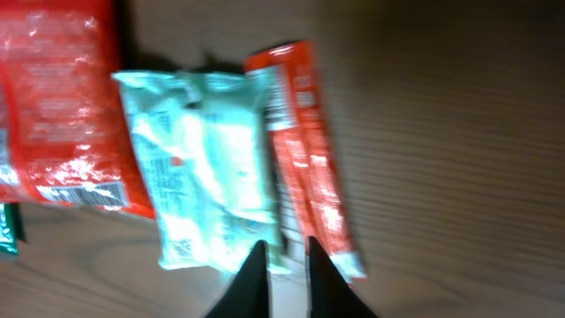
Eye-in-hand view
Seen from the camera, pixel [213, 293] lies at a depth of 21.9 centimetres.
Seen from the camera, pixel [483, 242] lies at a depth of 16.8 centimetres.
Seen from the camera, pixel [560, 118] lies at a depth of 13.8 centimetres.
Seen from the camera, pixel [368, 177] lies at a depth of 16.5 centimetres.
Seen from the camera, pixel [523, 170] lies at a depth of 15.0 centimetres.
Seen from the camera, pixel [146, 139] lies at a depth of 15.2 centimetres.
